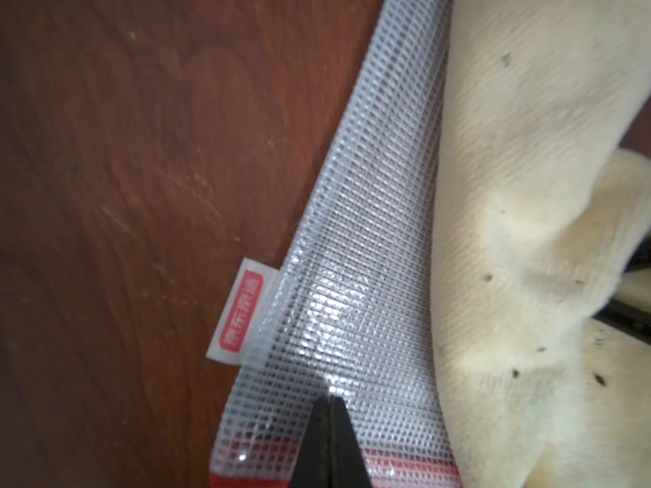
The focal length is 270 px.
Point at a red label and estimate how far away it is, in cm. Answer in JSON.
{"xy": [235, 331], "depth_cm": 8.8}
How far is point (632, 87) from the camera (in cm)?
8.6
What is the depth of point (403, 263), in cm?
10.6
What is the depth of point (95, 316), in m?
0.075
